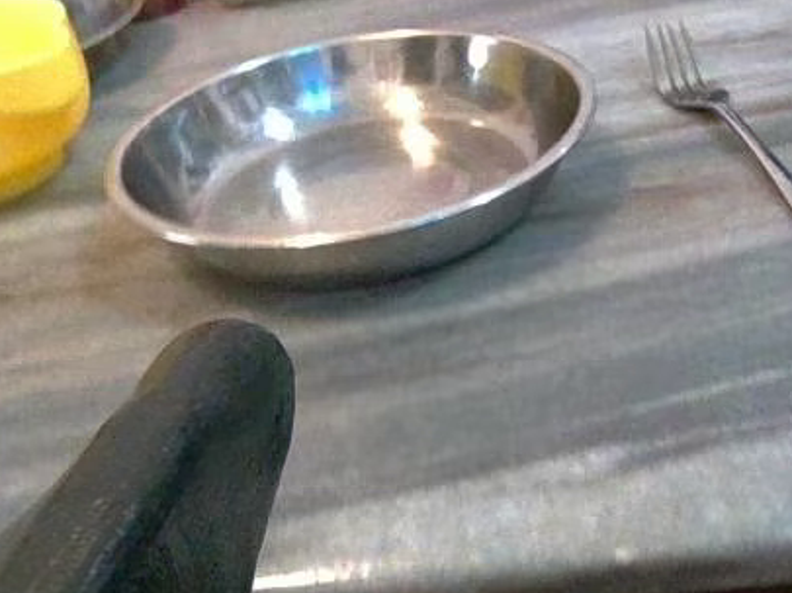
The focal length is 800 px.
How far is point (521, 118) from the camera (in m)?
0.30
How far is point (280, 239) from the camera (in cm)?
21.2
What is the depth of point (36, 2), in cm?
33.0
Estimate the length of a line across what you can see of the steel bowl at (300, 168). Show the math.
Actual span ~ 15.1 cm
Opposite edges: (113, 200), (589, 121)
Span in pixels = sqrt((589 - 113)**2 + (200 - 121)**2) = 483 px
